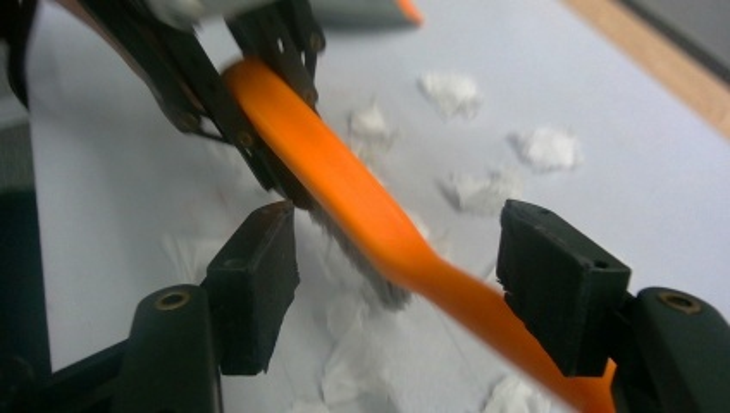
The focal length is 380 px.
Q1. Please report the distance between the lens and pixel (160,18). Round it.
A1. About 0.12 m

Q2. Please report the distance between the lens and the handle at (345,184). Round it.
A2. About 0.13 m

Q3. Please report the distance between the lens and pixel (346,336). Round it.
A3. About 0.21 m

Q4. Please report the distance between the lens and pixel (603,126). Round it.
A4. About 0.31 m

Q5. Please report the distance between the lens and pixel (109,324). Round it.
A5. About 0.21 m

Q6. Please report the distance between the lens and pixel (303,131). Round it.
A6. About 0.14 m

